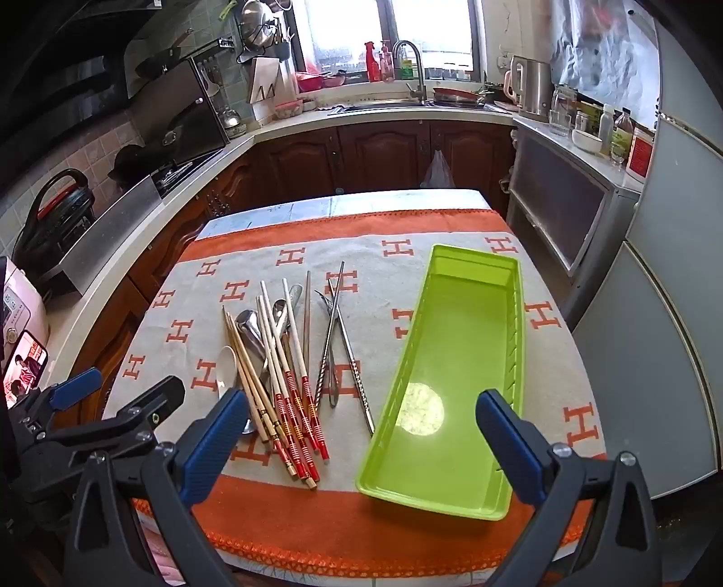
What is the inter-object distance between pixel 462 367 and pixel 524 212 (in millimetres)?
890

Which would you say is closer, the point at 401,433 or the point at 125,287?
the point at 401,433

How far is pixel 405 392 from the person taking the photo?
0.27 meters

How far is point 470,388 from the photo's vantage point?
0.850ft

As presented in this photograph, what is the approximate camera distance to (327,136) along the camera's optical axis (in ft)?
3.07

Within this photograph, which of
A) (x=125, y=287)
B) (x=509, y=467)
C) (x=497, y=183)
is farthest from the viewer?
(x=497, y=183)

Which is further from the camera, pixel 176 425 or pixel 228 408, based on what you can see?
pixel 176 425

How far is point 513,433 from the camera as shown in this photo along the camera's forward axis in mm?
79

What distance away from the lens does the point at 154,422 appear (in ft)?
0.33

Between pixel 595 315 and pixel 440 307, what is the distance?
0.58 metres

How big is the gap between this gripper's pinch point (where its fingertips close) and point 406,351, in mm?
134

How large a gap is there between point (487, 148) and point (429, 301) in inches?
38.64

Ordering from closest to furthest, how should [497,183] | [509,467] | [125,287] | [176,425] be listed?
[509,467], [176,425], [125,287], [497,183]

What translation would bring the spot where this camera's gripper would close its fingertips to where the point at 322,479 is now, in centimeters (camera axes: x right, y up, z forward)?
(-3.8, -11.9, 9.0)

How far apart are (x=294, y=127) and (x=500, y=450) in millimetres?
1183

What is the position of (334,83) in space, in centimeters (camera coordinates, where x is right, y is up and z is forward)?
(-15.9, 128.4, 115.5)

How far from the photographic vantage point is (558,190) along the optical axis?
2.127 feet

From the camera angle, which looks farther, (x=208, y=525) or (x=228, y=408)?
(x=208, y=525)

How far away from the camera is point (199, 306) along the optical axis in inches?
15.58

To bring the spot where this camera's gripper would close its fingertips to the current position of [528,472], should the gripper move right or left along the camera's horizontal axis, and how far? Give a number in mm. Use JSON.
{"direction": "right", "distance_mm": 51}

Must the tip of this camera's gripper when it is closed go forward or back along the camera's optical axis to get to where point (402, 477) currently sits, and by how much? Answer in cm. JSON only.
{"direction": "forward", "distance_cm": 8.3}

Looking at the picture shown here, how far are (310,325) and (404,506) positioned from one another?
0.773 feet

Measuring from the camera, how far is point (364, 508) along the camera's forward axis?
198 millimetres

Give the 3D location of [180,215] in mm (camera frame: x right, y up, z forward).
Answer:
(-484, 257, 588)

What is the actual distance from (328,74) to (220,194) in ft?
3.48

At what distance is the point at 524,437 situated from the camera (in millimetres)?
74

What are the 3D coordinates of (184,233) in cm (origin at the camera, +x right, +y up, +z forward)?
(-48.5, 21.3, 61.7)
